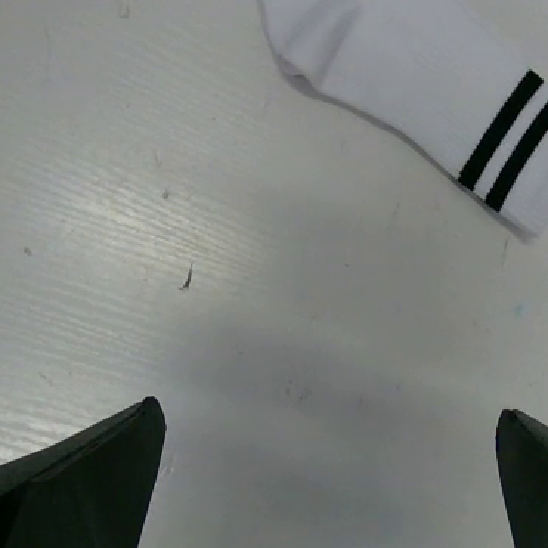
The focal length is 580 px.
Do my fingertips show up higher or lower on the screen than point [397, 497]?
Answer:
higher
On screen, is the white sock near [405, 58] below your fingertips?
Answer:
no
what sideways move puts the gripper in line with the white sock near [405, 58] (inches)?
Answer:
right 1.1 inches
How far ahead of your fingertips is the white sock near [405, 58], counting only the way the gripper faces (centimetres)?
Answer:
20.8 centimetres
